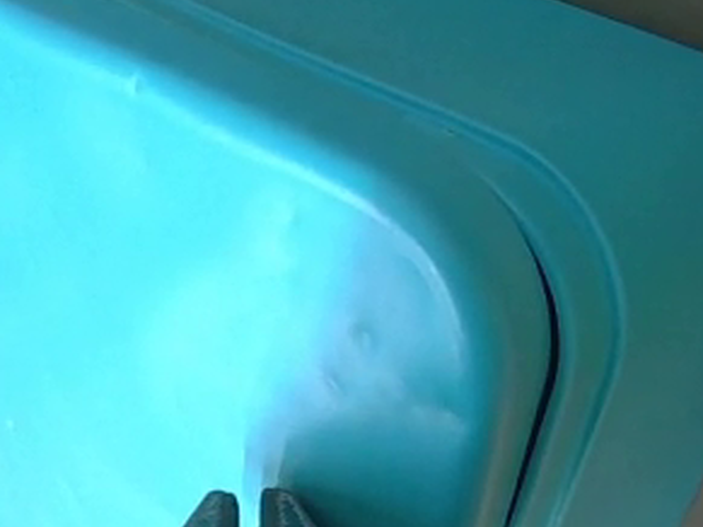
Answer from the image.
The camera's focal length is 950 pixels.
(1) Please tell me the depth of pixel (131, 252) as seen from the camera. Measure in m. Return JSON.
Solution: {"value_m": 0.141}
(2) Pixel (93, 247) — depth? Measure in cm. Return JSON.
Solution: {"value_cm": 14.9}
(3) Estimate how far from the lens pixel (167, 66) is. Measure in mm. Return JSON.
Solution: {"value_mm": 124}
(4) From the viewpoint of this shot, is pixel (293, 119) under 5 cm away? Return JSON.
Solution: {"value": false}
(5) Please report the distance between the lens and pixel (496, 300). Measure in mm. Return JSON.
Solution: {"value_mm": 98}
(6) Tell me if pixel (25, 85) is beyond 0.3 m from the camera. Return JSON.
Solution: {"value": false}
